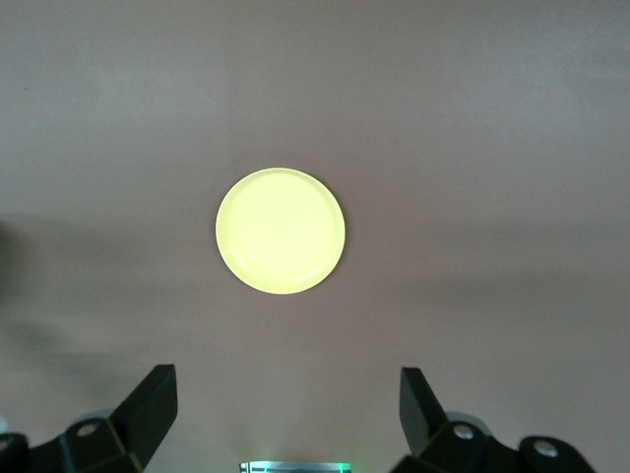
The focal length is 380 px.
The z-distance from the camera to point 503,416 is 0.630 meters.
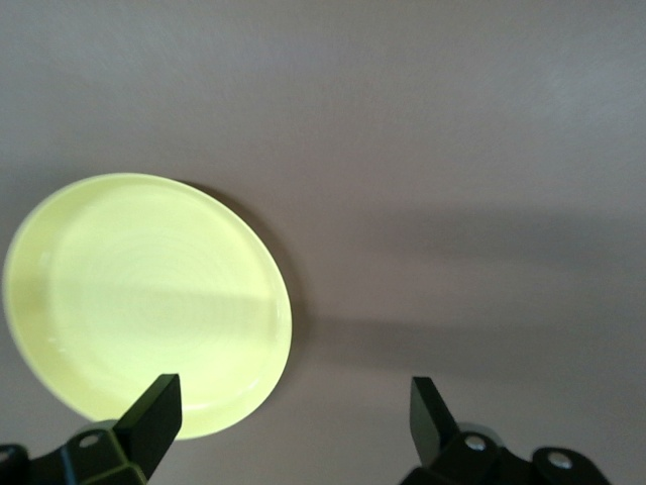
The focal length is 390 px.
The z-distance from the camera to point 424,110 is 0.224 meters.
